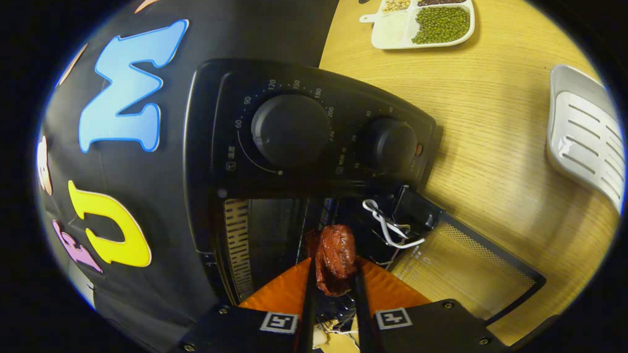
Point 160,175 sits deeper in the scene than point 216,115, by 14 inches.
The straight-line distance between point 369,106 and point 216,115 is 3 inches.
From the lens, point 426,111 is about 6 inches away.
